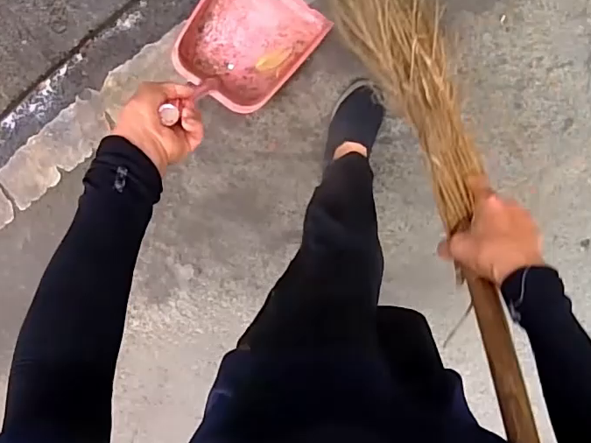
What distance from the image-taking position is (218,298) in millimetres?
1385

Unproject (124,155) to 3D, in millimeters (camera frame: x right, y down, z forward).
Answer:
(-150, -59, 453)

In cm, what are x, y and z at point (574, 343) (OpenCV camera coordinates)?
(23.9, 10.2, 40.7)

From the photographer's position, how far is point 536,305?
0.424m

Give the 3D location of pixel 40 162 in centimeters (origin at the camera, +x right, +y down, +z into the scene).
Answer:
(-67.3, -16.5, 130.4)

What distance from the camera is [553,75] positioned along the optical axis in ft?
3.634

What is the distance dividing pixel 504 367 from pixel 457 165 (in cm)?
25.7

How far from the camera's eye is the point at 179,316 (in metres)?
1.434

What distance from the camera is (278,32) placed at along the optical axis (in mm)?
1111

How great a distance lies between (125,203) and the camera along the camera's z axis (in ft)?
1.423

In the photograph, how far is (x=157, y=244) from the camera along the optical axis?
1348 millimetres

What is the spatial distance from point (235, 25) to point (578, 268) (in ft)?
3.466

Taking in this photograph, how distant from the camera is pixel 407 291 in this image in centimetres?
132.7

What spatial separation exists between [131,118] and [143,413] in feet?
4.514

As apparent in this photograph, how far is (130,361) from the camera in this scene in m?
1.520

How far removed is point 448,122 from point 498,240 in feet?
0.826
